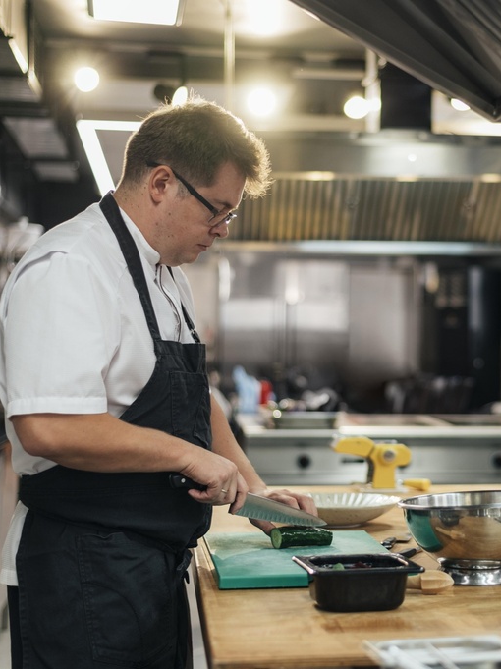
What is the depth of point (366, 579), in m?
1.763
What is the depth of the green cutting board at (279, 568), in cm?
214.3
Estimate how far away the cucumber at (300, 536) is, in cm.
223.6
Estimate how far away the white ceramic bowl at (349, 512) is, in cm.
259.6
